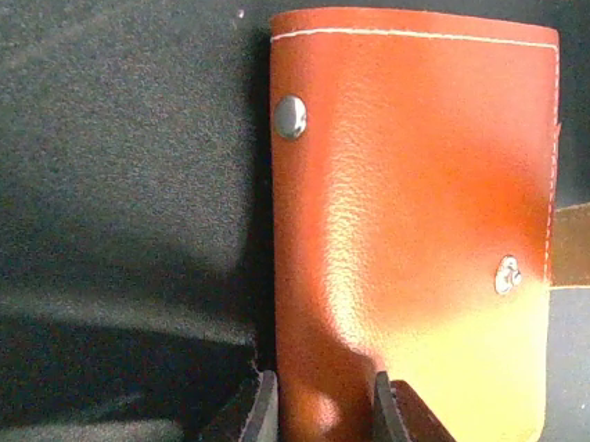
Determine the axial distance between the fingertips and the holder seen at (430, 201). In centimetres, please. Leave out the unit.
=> 1.8
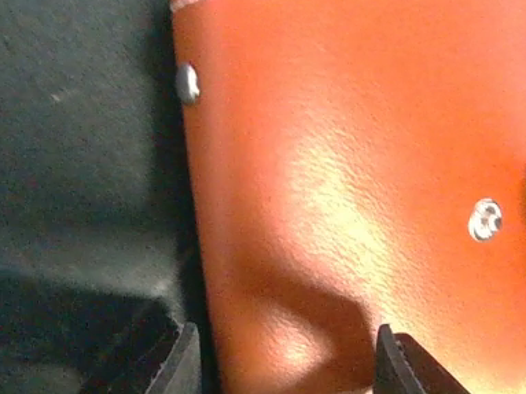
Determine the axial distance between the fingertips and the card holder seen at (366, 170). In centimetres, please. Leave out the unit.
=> 1.1
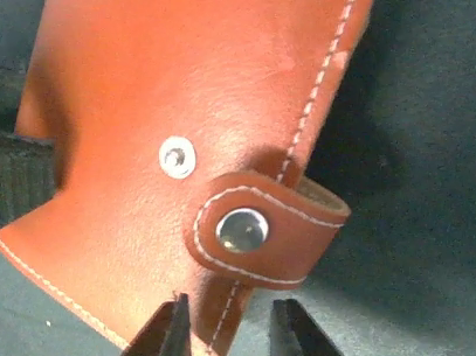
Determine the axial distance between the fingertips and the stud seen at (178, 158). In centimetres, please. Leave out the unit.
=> 1.5
